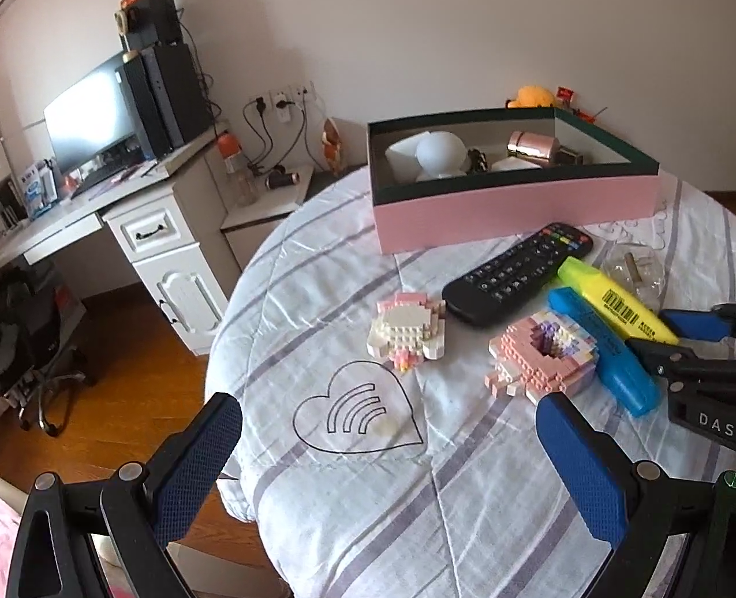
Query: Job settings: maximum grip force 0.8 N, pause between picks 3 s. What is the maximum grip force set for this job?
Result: The maximum grip force is 0.8 N.
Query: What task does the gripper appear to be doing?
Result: It seems to be getting ready to pick up or sort small items on the table.
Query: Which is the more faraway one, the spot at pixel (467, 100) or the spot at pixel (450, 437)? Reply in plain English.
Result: The spot at pixel (467, 100) is more distant.
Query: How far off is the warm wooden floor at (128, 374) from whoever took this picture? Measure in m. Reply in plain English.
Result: Close to 1.292 m.
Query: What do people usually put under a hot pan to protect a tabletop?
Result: A trivet
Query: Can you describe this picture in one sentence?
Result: A gripper with blue pads reaches over a cloth-covered table holding small block-built toys, a remote, highlighters and an open box, with a computer desk in the background.
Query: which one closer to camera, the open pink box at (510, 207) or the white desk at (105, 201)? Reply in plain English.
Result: Closer: the open pink box
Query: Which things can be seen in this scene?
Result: There are two block-built toys, a black remote, yellow and blue highlighters, an open pink and green box, a monitor, a desk and an office chair.
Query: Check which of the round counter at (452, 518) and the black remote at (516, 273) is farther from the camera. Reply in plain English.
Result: The farther one is the black remote.
